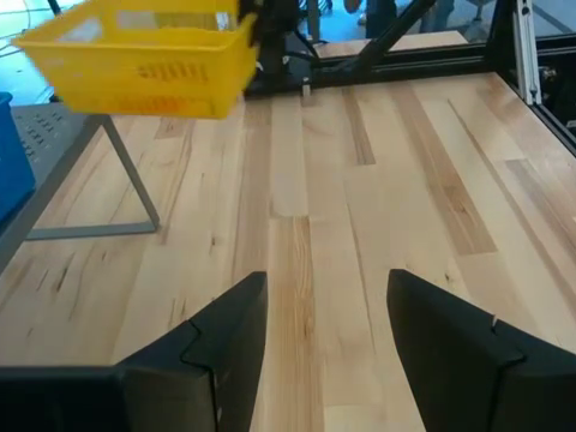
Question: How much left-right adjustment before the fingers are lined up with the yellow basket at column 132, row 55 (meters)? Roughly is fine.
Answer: left 0.12

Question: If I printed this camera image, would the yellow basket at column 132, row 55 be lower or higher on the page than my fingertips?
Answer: higher

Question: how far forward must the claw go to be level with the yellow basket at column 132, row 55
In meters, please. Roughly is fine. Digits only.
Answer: 0.18

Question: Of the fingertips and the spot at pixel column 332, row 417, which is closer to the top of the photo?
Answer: the fingertips

